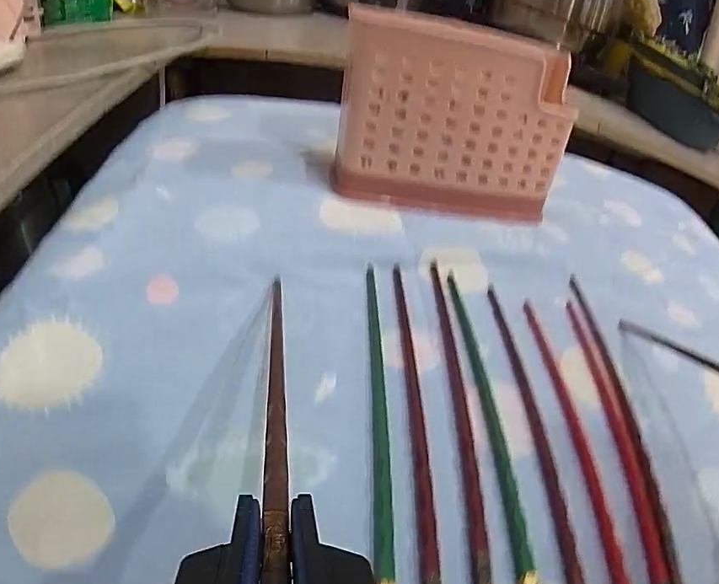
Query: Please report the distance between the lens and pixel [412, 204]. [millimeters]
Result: 413 millimeters
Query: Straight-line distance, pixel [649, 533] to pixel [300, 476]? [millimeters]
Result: 183 millimeters
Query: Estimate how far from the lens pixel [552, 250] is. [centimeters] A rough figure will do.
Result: 41 centimeters
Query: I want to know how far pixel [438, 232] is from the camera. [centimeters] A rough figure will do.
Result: 39 centimeters
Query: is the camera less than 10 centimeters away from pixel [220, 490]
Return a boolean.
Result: false
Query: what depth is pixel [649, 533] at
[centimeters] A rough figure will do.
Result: 22 centimeters
